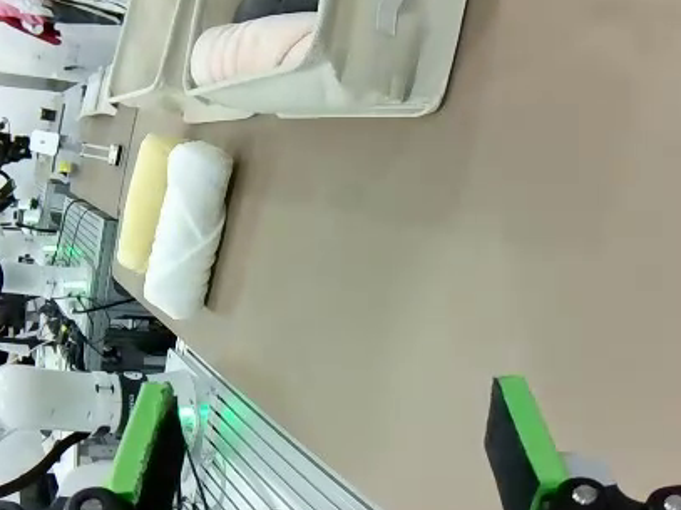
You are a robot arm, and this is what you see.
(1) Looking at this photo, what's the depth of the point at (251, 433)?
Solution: 37.1 inches
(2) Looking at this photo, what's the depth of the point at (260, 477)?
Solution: 35.7 inches
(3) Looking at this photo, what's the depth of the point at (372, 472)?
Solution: 18.4 inches
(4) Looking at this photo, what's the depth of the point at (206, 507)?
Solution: 41.8 inches
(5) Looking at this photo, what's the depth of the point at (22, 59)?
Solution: 174.0 inches
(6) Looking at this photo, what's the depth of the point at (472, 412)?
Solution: 15.5 inches
